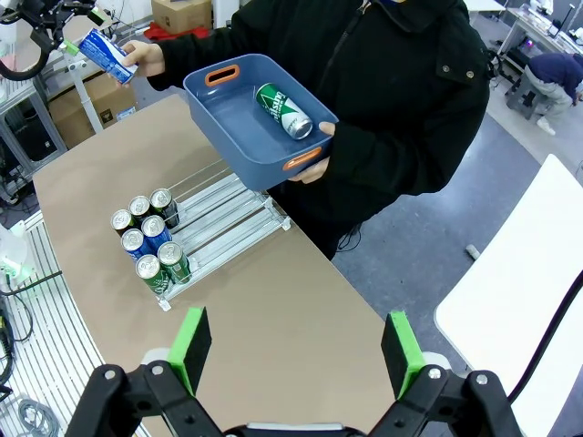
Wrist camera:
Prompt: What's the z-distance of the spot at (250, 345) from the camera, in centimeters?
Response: Approx. 69.7cm

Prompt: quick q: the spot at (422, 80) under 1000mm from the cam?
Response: Yes

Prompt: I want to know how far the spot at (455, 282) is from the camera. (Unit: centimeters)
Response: Approx. 181.0cm

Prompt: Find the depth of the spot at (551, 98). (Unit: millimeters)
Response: Approx. 2495mm

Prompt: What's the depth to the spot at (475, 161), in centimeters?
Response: Approx. 231.8cm

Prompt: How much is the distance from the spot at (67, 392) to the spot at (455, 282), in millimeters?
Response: Approx. 1996mm

